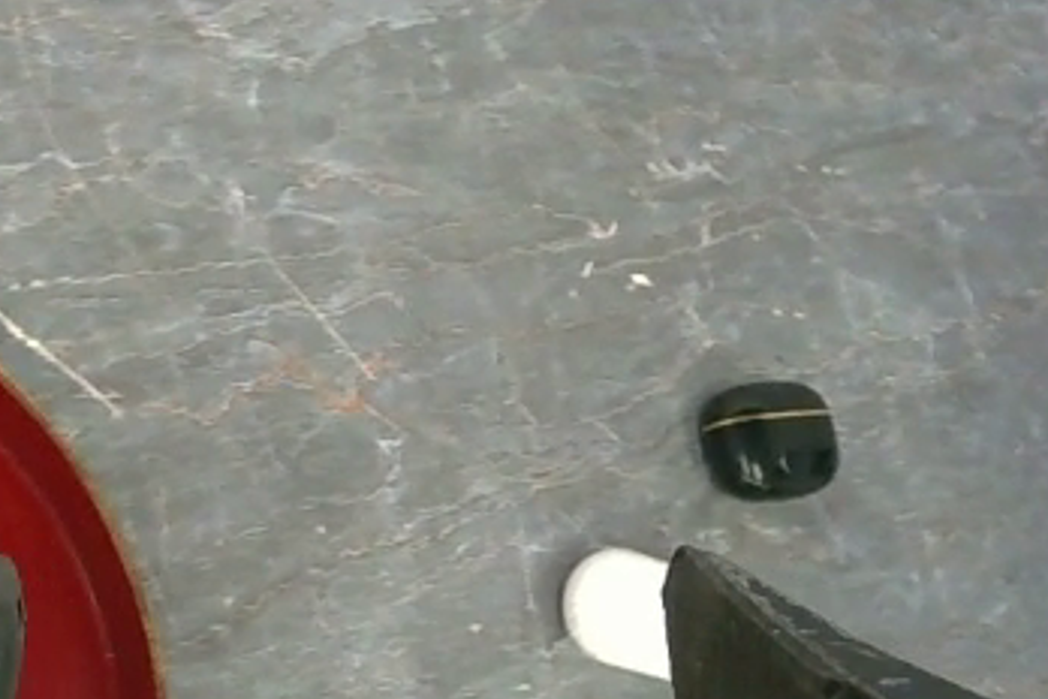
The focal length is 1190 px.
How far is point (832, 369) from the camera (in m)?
0.482
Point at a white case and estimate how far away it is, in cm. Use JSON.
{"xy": [615, 610], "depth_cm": 39.6}
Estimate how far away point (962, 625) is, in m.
0.472
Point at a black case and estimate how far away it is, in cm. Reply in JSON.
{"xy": [769, 438], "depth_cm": 43.4}
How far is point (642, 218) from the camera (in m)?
0.469
